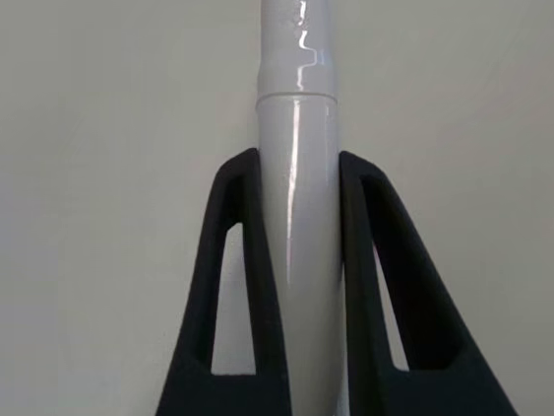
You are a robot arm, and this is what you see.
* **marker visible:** 1.
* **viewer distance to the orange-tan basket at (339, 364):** No orange-tan basket in this image.
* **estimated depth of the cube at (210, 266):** Not in the image.
